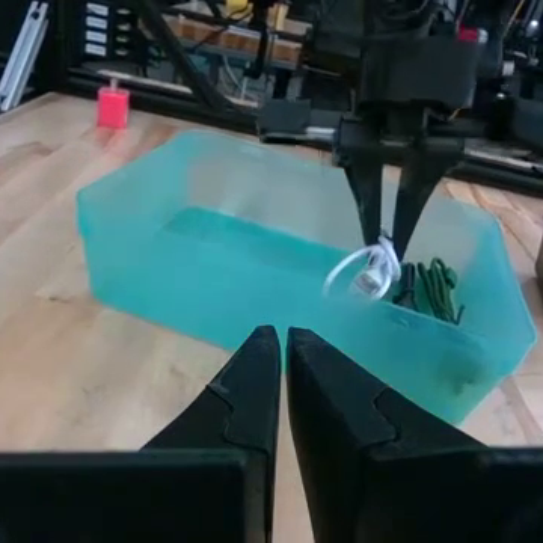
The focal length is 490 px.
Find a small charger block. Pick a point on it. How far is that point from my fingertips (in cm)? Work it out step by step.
Where the fingertips would meet: at (292, 352), depth ≈ 10.9 cm
Small charger block: at (112, 97), depth ≈ 56.3 cm
Ahead = object depth - fingertip depth = 56.3 - 10.9 = 45.4 cm
Right of the fingertips ≈ -16.3 cm
Down from the fingertips ≈ -21.4 cm
Straight-line distance = √(ahead² + right² + down²) = √(45.4² + (-16.3)² + (-21.4)²) = 52.8 cm
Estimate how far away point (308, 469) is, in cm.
8.8
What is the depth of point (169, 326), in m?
0.295
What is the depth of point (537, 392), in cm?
30.7
